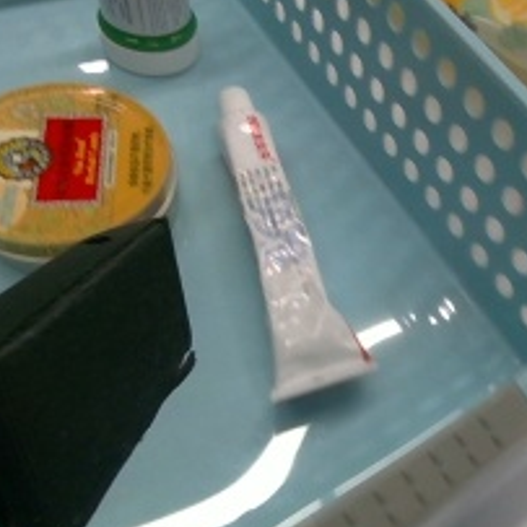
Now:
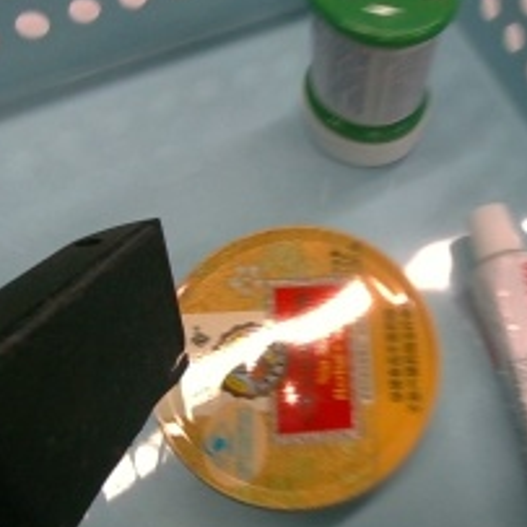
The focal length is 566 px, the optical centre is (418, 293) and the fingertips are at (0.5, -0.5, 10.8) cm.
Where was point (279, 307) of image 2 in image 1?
[49, 129]
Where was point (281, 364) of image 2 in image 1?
[45, 162]
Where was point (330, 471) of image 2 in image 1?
[74, 223]
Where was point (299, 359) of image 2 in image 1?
[60, 159]
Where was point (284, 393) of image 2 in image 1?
[44, 178]
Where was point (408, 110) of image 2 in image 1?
[174, 23]
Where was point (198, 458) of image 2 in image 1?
out of view
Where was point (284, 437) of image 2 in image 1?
[40, 203]
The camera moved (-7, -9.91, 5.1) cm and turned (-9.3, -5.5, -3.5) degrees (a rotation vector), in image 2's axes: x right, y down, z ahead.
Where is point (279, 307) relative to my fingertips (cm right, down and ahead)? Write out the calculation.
Same point in image 1: (49, 129)
Lens distortion: small
Without the rotation = (49, 129) rotated by (9.3, 5.5, 3.5) degrees = (115, 15)
Shift in y = 15 − 307 = -292 px
Pixels from centre = 15 − 293 = -278 px
Depth = (focal length × move down − pixels from centre × move ahead) / shift = (566 × (-9.91) − (-278) × 5.1) / (-292) = (-5609.06 − (-1417.8)) / (-292) = -4191.26 / (-292) = 14.4 cm
Right of the camera = (x − centre x) × depth / focal length = (279 − 418) × 14.4 / 566 = -3.5 cm
Down from the camera = (y − centre y) × depth / focal length = (307 − 293) × 14.4 / 566 = 0.4 cm
Offset = (right, down, depth) − fingertips = (-3.5, 0.4, 14.4) − (0.5, -0.5, 10.8) = (-4.0, 0.9, 3.6) cm
If I closed now, would that point be between the fingertips? no
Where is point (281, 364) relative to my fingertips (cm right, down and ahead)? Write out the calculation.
Same point in image 1: (45, 162)
Lens distortion: small
Without the rotation = (45, 162) rotated by (9.3, 5.5, 3.5) degrees = (112, 50)
Shift in y = 50 − 364 = -314 px
Pixels from centre = 50 − 293 = -243 px
Depth = (focal length × move down − pixels from centre × move ahead) / shift = (566 × (-9.91) − (-243) × 5.1) / (-314) = (-5609.06 − (-1239.3)) / (-314) = -4369.76 / (-314) = 13.9 cm
Right of the camera = (x − centre x) × depth / focal length = (281 − 418) × 13.9 / 566 = -3.4 cm
Down from the camera = (y − centre y) × depth / focal length = (364 − 293) × 13.9 / 566 = 1.7 cm
Offset = (right, down, depth) − fingertips = (-3.4, 1.7, 13.9) − (0.5, -0.5, 10.8) = (-3.9, 2.2, 3.1) cm
If I closed now, would that point be between the fingertips? no
